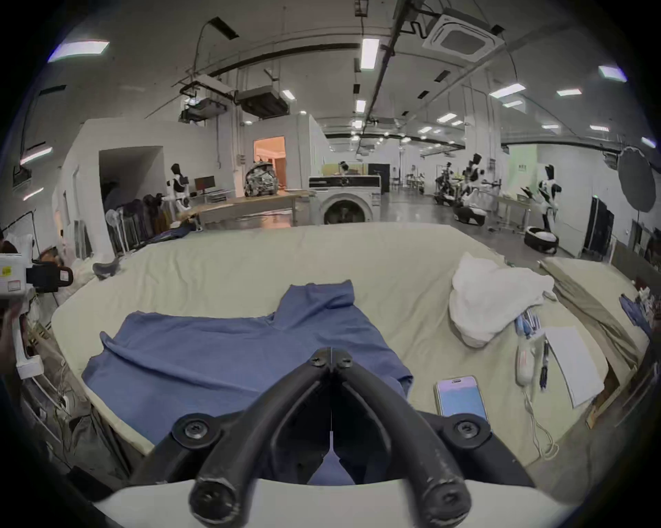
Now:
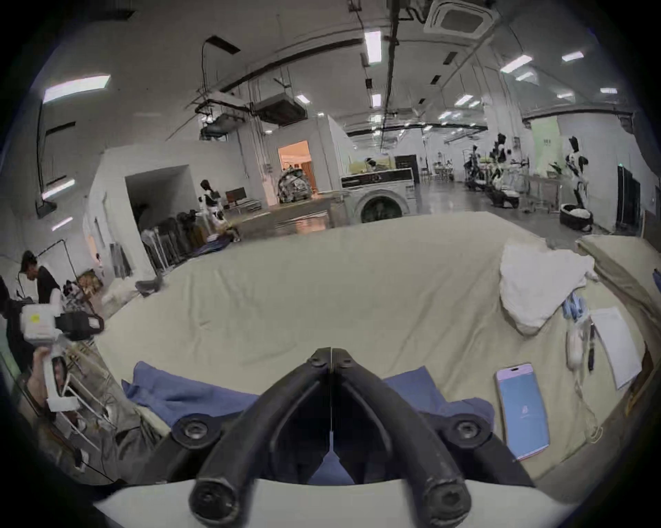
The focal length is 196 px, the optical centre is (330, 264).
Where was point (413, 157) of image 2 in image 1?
[387, 166]
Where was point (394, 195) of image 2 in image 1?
[359, 200]
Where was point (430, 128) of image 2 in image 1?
[408, 140]
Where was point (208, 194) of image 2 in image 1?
[177, 179]
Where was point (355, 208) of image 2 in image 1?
[319, 209]
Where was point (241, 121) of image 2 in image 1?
[223, 108]
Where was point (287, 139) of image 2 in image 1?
[265, 132]
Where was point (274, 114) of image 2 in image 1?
[257, 106]
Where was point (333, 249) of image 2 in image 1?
[289, 247]
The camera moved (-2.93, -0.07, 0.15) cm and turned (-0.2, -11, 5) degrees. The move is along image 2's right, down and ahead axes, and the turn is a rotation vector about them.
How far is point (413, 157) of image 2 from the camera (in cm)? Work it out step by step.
In image 1: (387, 166)
Lens distortion: too large to triangulate
Estimated depth ≈ 652.3 cm
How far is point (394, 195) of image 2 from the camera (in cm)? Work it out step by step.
In image 1: (359, 200)
Lens distortion: small
With the camera's turn undone = (359, 200) rotated by (0.2, 11, -5) degrees = (393, 192)
Shift in y = 192 - 195 = -3 px, too small to triangulate
Estimated depth ≈ 144.9 cm
